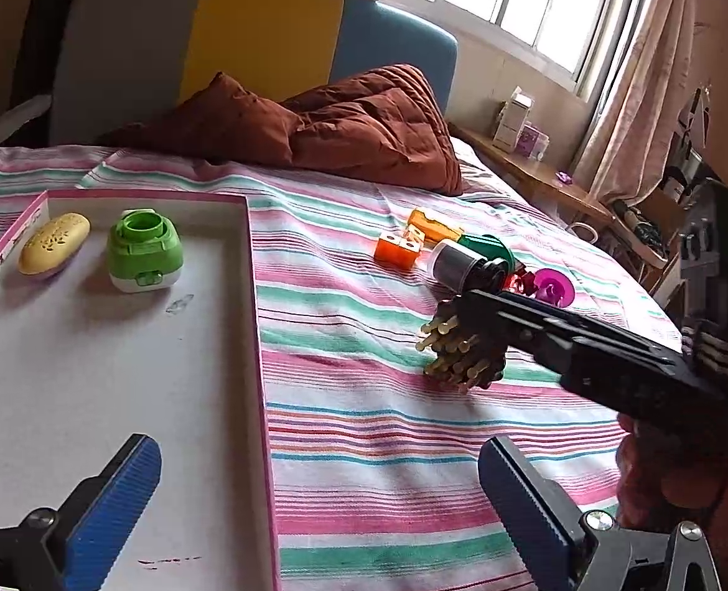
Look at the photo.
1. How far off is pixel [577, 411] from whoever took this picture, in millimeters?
281 mm.
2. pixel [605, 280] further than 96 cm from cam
No.
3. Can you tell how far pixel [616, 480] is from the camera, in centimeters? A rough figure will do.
22 cm.
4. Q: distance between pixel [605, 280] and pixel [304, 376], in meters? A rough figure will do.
0.62 m.
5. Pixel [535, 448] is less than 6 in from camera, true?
No.
